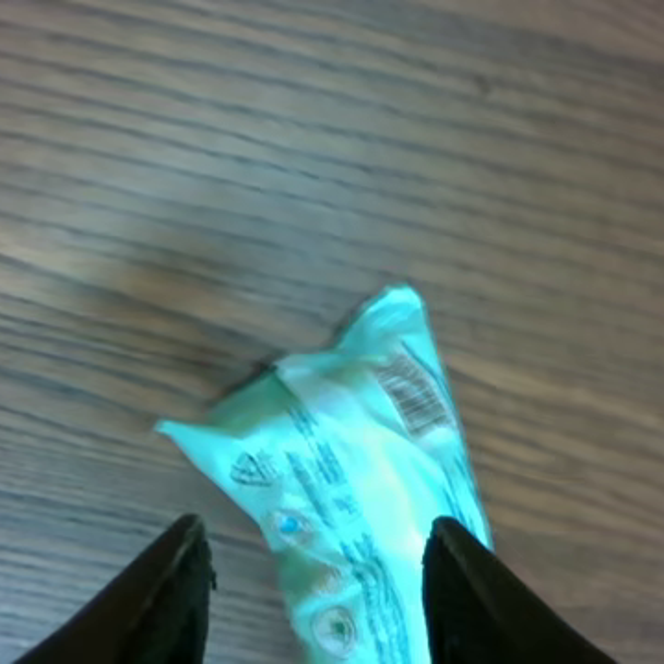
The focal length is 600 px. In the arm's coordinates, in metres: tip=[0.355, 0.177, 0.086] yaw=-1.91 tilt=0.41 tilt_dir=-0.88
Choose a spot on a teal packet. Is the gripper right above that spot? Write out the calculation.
Teal packet: at (329, 449)
Where the gripper would land: (265, 453)
Error right in the image ≈ 0.016 m
Error up in the image ≈ 0.000 m
Image right, in the arm's axes = (cos(yaw), sin(yaw)) = (cos(-1.91), sin(-1.91)) = (-0.333, -0.943)
Image up, in the arm's axes = (-sin(yaw), cos(yaw)) = (0.943, -0.333)
Move = error right × image right + error up × image up = 0.016 × (-0.333, -0.943) + 0.000 × (0.943, -0.333) = (-0.005, -0.015) m
New position = tip + move = (0.355, 0.177) + (-0.005, -0.015) = (0.350, 0.162) m
Distance to move = √((-0.005)² + (-0.015)²) = 0.016 m
Lined up (within 0.02 m)? 0.016 < 0.02, so yes
